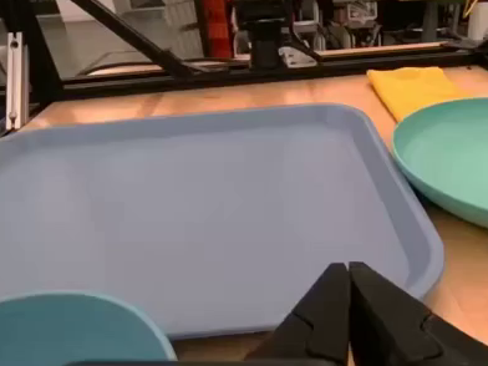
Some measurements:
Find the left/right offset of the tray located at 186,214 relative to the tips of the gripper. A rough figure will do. For the tray located at 186,214: 0.12 meters left.
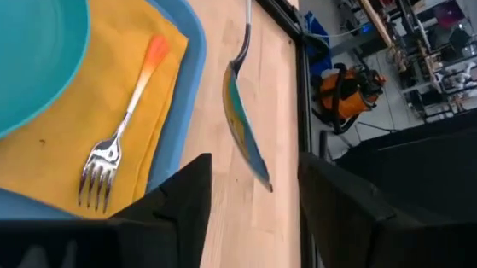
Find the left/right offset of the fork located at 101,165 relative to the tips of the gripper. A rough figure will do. For the fork located at 101,165: 0.11 meters left.
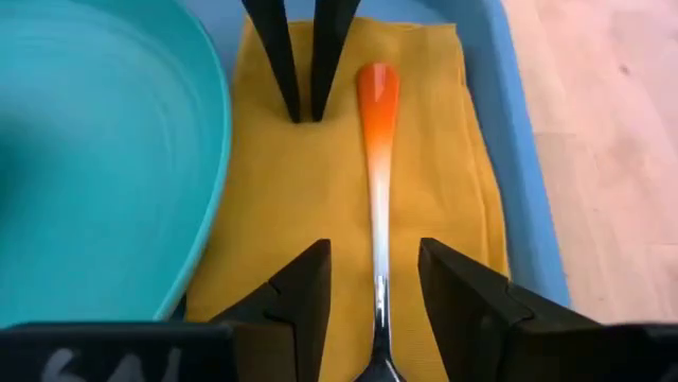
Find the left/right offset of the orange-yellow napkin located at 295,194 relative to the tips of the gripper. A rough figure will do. For the orange-yellow napkin located at 295,194: 0.03 meters left.
